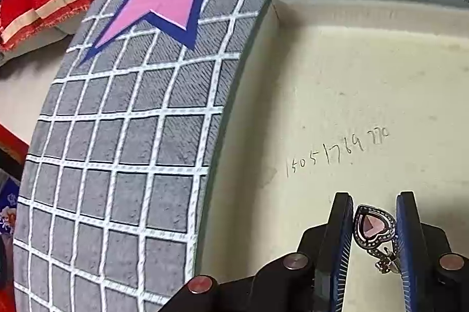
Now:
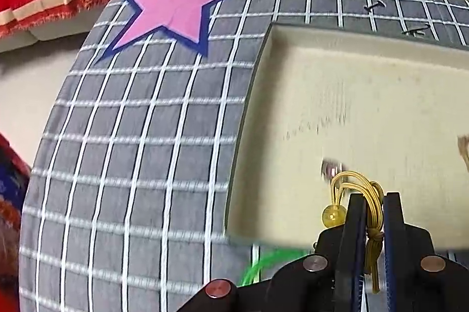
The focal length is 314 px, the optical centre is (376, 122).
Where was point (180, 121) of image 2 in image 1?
[155, 141]
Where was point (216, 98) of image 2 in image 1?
[201, 107]
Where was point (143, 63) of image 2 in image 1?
[123, 62]
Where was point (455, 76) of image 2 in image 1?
out of view
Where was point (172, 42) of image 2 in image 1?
[156, 32]
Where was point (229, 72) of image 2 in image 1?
[218, 68]
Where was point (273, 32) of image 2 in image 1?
[275, 6]
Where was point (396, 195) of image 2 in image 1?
on the gripper
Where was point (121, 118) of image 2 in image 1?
[95, 137]
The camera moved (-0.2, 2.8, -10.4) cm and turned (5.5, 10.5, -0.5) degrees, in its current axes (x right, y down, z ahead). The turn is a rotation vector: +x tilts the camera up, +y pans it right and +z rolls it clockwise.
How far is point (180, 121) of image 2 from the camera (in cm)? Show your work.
In image 1: (155, 141)
Lens distortion: too large to triangulate
Depth by eye ≈ 25.0 cm
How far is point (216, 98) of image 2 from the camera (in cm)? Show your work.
In image 1: (201, 107)
Lens distortion: too large to triangulate
Depth by eye ≈ 27.1 cm
